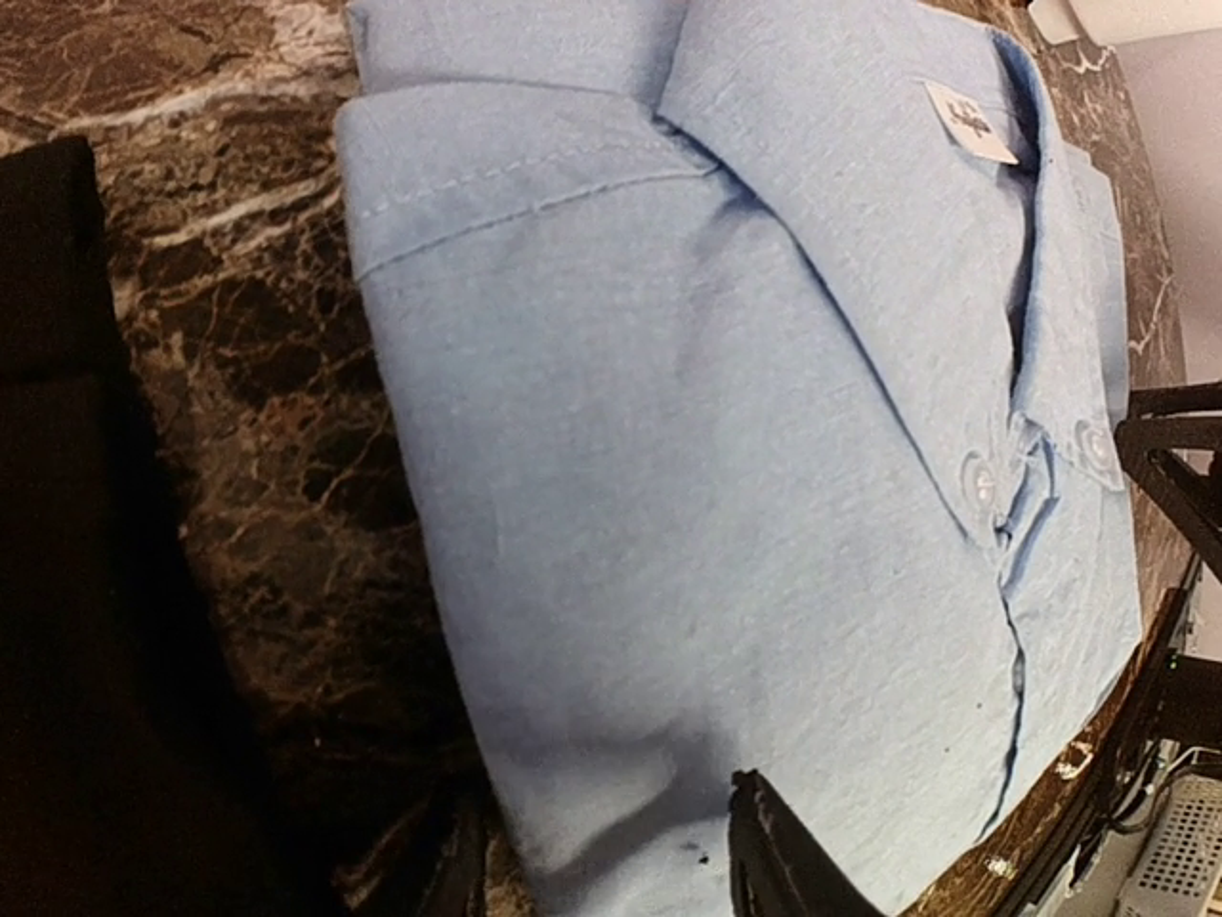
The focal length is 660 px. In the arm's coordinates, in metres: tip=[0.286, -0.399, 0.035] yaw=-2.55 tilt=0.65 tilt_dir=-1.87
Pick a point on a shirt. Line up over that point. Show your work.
Shirt: at (753, 363)
Where the gripper would land: (610, 807)
Gap right in the image ≈ 0.024 m
Gap up in the image ≈ 0.068 m
Image right, in the arm's axes = (cos(yaw), sin(yaw)) = (cos(-2.55), sin(-2.55)) = (-0.830, -0.558)
Image up, in the arm's axes = (-sin(yaw), cos(yaw)) = (0.558, -0.830)
Move = gap right × image right + gap up × image up = 0.024 × (-0.830, -0.558) + 0.068 × (0.558, -0.830) = (0.018, -0.070) m
Goal = tip + move = (0.286, -0.399) + (0.018, -0.070) = (0.304, -0.469) m
Length of the move = √(0.018² + (-0.070)²) = 0.072 m
Lined up before moving (within 0.02 m)? 0.072 ≥ 0.02, so no
